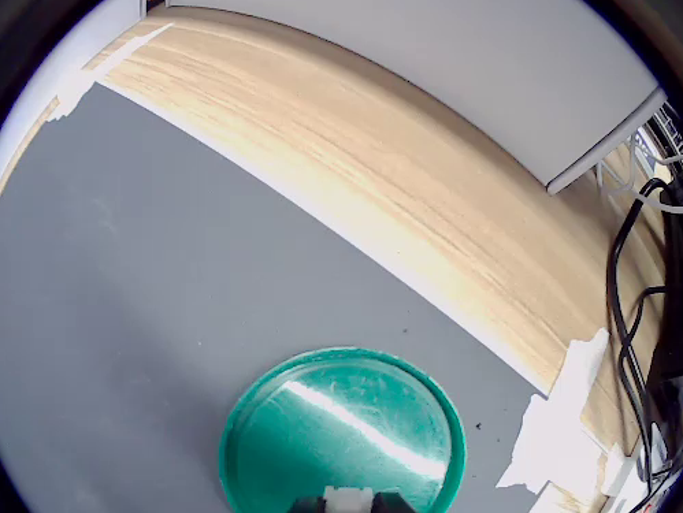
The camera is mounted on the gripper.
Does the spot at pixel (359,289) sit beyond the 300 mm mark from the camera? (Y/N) N.
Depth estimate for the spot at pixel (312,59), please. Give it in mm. About 178 mm from the camera.
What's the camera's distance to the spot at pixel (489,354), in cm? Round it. I'd estimate 14 cm.
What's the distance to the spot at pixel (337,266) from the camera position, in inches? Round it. The camera is 6 in from the spot at pixel (337,266).
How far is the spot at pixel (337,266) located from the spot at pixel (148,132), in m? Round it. My estimate is 0.12 m.
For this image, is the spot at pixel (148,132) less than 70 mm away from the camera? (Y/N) N.
